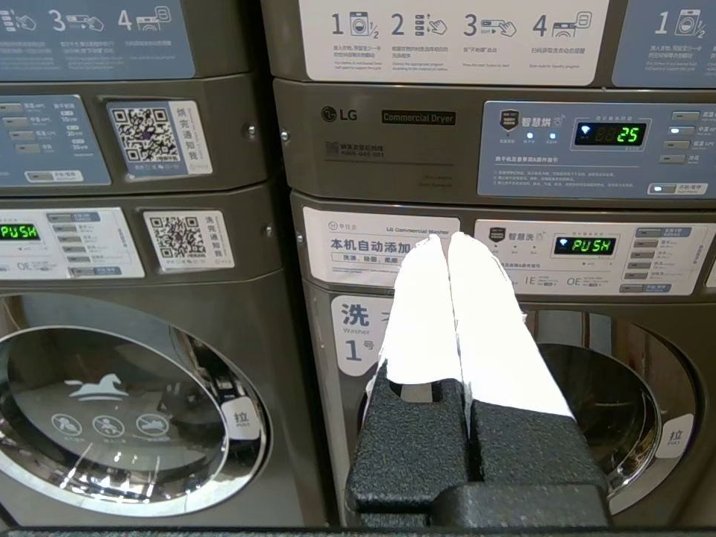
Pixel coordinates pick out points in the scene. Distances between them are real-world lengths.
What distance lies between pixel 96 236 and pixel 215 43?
0.29 metres

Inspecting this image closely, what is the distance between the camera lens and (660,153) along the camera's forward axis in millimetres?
484

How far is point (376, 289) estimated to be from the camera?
64.2 cm

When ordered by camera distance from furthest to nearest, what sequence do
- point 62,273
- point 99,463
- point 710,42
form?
point 99,463, point 62,273, point 710,42

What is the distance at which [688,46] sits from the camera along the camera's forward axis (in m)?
0.43

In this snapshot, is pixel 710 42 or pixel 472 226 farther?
pixel 472 226

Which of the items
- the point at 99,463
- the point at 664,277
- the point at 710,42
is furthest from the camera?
the point at 99,463

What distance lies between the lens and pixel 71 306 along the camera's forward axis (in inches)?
28.93

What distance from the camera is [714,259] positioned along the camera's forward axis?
21.74 inches

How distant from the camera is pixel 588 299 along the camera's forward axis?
599mm

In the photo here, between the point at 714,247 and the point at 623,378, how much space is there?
0.791ft

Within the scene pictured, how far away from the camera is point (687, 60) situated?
43.3 cm

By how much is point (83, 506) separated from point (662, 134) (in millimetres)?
1150

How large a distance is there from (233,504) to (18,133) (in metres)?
0.75

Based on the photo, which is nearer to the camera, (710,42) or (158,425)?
(710,42)

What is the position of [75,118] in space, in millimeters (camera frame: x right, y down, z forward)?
(-306, -164, 569)

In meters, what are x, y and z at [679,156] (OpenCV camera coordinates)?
(0.339, -0.118, 0.484)

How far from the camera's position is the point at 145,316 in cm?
73.7

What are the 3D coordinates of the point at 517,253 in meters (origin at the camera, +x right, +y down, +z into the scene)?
(0.193, -0.017, 0.574)

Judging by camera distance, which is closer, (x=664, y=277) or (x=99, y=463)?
(x=664, y=277)

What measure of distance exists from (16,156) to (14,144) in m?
0.01

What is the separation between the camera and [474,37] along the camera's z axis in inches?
17.82

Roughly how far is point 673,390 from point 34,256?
91.4 cm
